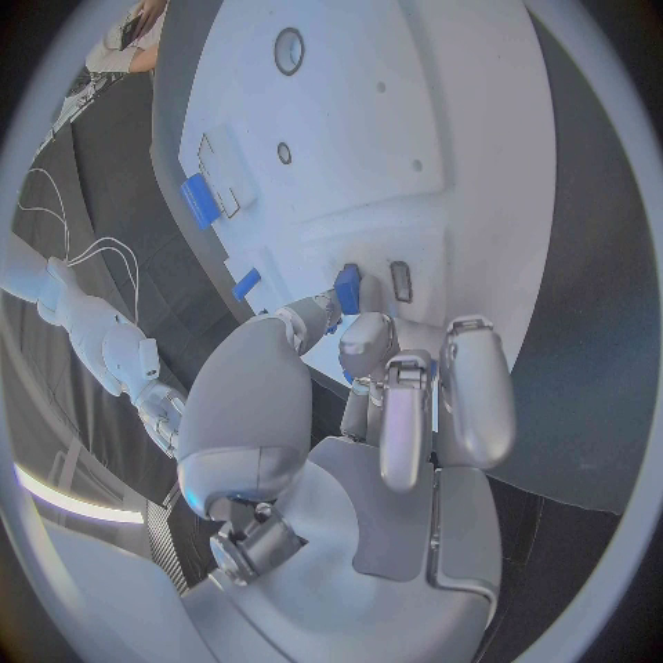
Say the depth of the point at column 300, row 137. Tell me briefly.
Maybe 0.085 m.
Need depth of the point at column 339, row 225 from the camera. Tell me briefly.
Somewhere near 0.117 m.
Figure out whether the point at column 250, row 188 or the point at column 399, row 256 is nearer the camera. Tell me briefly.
Closer: the point at column 399, row 256
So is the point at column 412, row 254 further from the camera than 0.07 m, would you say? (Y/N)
Y.
